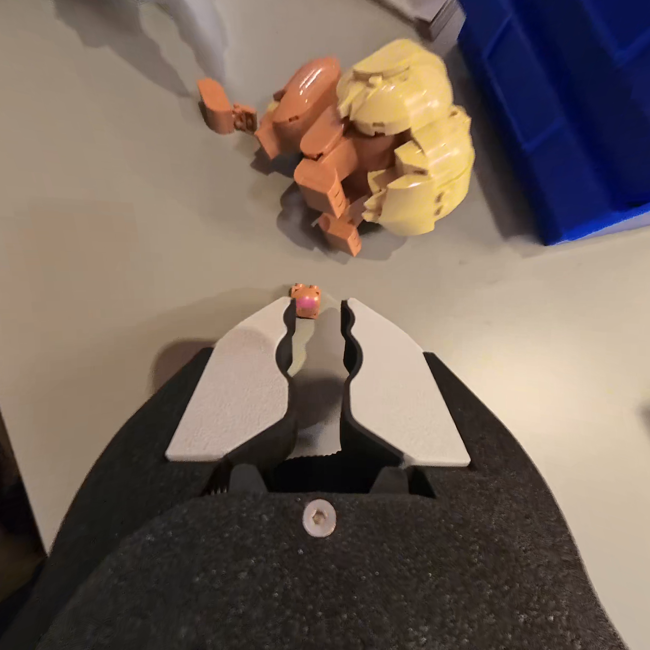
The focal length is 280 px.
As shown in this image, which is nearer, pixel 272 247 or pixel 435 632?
pixel 435 632

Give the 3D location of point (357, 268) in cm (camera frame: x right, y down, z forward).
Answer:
(2.0, -3.5, 17.2)

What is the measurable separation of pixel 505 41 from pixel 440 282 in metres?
0.15

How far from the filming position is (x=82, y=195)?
15.0 cm

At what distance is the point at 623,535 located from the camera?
0.550 ft

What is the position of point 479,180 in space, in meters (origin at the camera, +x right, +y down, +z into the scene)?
(0.110, -0.104, 0.204)

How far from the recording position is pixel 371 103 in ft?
0.36

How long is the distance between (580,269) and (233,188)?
0.792 ft

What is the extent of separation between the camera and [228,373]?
0.08 m

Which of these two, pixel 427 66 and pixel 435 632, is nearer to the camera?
pixel 435 632

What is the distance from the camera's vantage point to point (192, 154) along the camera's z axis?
16.7 cm

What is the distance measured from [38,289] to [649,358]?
1.210ft

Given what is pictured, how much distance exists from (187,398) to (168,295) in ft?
0.31

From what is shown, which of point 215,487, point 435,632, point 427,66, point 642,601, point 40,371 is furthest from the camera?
point 642,601

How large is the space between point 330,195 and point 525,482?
0.11 m

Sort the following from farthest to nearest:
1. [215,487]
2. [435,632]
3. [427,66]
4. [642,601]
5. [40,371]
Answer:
[642,601] → [40,371] → [427,66] → [215,487] → [435,632]

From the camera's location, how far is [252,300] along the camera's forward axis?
6.15 inches

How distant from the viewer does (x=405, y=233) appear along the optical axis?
140 mm

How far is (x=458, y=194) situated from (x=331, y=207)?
5.6 centimetres

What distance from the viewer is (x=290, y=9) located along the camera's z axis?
0.670ft

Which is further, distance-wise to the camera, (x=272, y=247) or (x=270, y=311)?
(x=272, y=247)

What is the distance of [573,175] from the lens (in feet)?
0.53

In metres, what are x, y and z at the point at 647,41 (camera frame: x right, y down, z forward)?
(0.136, -0.121, 0.121)
